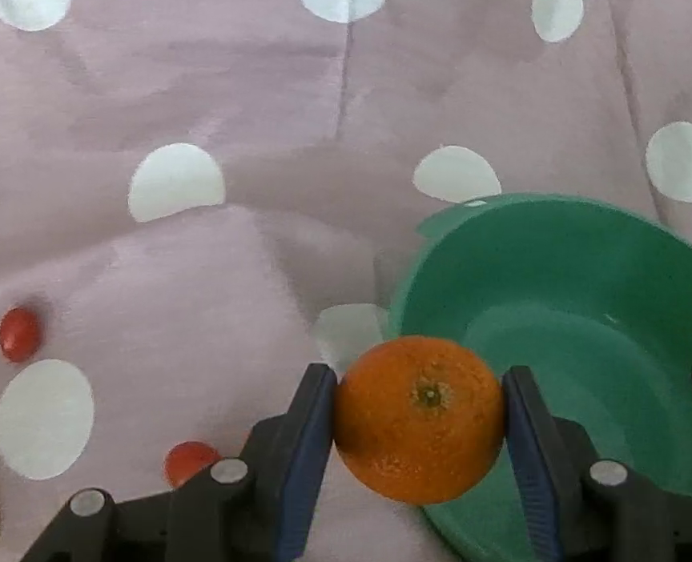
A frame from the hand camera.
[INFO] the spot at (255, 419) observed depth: 23.1 centimetres
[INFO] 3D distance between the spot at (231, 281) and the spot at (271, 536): 20.4 centimetres
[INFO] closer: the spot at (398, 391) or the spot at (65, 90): the spot at (398, 391)
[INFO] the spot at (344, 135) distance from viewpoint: 34.4 centimetres
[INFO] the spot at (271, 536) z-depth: 7.2 centimetres
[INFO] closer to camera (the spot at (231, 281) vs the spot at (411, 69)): the spot at (231, 281)
